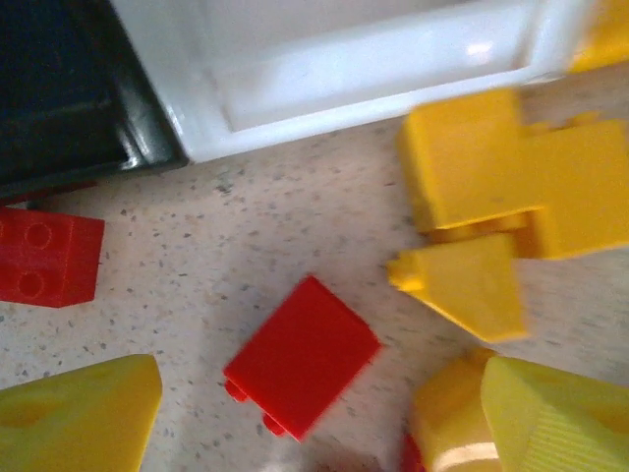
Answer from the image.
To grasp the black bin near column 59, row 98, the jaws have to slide left.
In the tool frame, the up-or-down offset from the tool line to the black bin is 2.3 inches up.
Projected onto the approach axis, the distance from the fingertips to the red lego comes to 0.7 inches.
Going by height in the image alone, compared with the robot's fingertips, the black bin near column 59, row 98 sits higher.
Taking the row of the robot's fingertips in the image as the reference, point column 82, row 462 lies below it.
